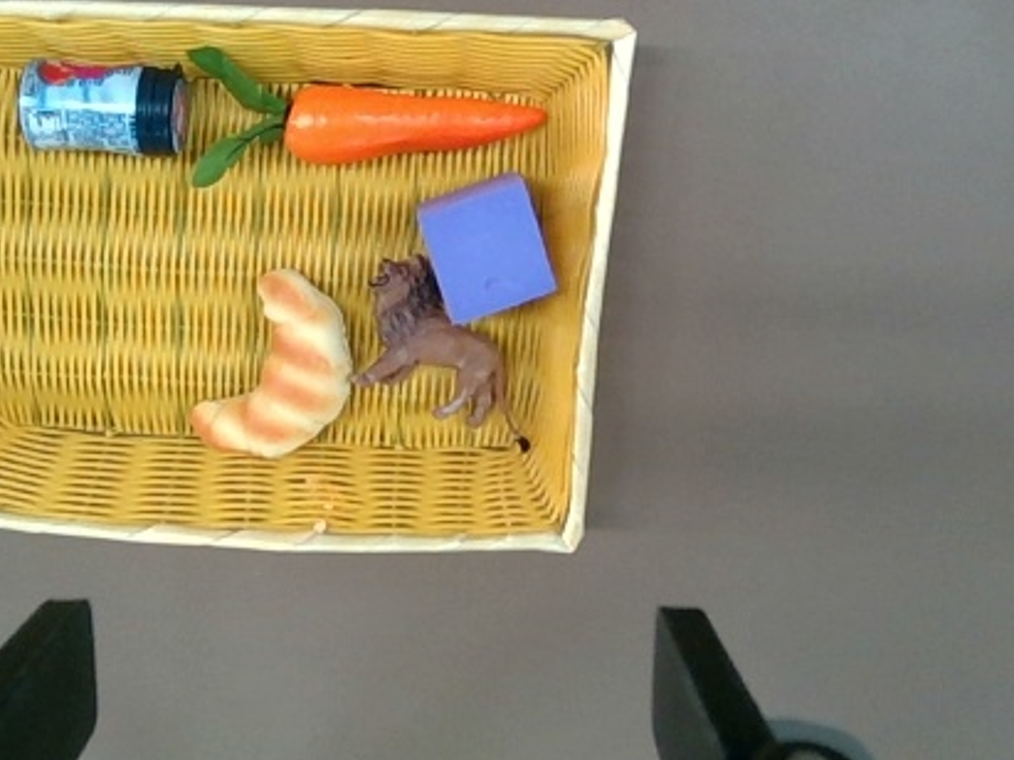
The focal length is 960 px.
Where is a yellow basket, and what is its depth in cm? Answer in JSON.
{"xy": [65, 294], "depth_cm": 56.6}
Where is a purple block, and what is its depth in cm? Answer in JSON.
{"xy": [482, 228], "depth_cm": 49.9}
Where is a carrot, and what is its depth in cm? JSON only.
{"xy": [329, 127], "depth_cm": 51.1}
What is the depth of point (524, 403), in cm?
56.8
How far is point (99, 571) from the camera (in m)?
0.61
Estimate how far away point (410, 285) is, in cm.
53.6
